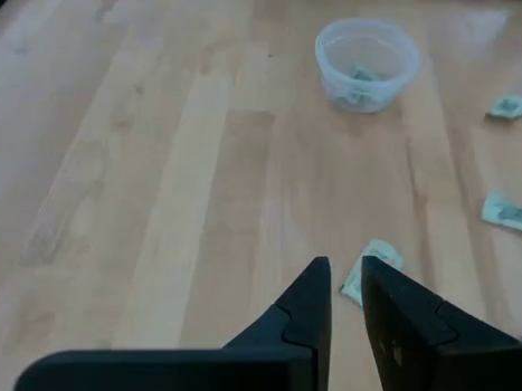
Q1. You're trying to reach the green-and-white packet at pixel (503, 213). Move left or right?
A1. Right

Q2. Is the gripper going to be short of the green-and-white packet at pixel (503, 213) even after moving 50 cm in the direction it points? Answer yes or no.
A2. No

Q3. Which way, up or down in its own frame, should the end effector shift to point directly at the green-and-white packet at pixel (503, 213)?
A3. Down

